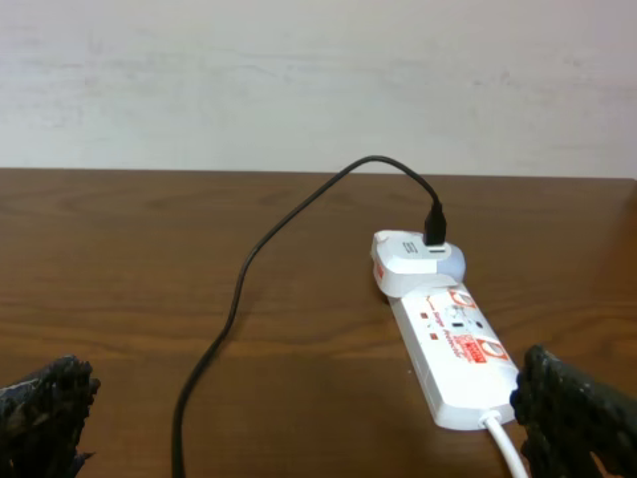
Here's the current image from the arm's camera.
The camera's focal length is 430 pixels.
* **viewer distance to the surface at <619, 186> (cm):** 61.4
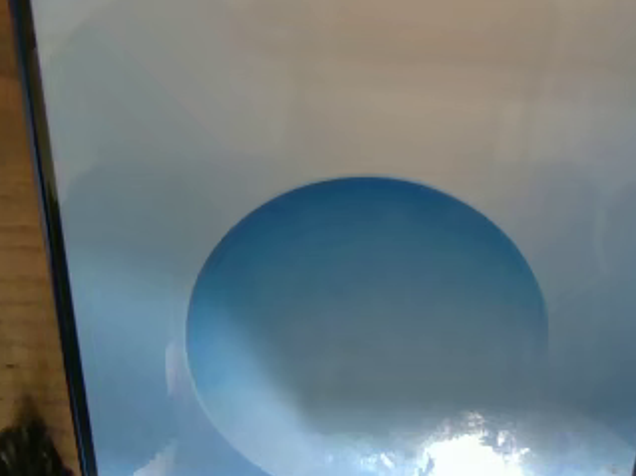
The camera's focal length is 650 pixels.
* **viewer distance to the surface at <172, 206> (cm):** 7.4
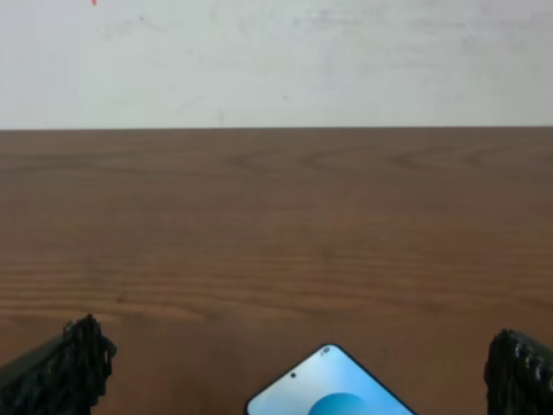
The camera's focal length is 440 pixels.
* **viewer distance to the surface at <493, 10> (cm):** 53.4
